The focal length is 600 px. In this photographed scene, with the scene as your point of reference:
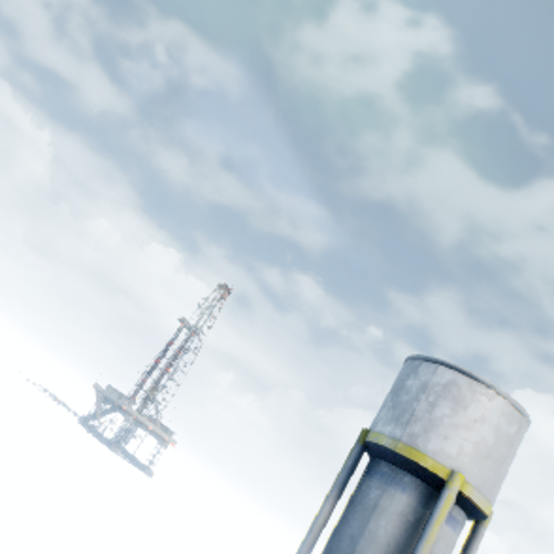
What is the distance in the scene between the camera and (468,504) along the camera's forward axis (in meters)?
19.0

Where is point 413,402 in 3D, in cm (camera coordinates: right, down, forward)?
(410, 376, 1995)

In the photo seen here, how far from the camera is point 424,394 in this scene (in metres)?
19.9

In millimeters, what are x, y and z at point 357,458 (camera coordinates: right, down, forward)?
(2399, 5669, 20446)

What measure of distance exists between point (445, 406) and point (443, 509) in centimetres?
290

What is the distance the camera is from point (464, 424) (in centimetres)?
1922

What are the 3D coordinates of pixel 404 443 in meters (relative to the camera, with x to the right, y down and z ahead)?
(3.66, 4.86, 19.30)

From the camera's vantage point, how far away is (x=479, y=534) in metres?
20.1

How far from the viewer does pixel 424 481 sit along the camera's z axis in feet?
62.5

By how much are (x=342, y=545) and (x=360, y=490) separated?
5.57 ft

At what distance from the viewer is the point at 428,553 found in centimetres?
1795

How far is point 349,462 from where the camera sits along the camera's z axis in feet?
66.9

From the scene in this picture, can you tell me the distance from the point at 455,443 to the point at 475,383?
196 centimetres

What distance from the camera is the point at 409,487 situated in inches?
751

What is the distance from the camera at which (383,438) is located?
1983 centimetres
